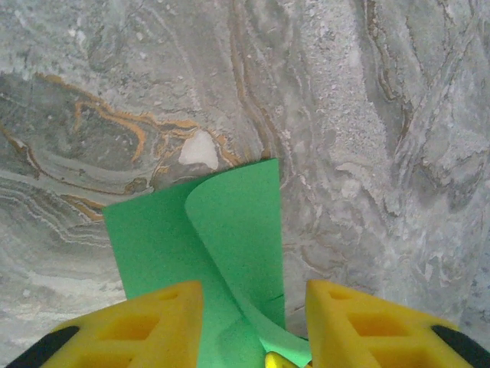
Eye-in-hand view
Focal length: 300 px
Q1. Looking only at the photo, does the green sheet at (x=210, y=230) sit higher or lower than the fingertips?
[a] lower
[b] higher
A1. [b] higher

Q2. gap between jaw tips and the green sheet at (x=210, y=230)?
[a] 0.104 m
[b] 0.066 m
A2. [b] 0.066 m

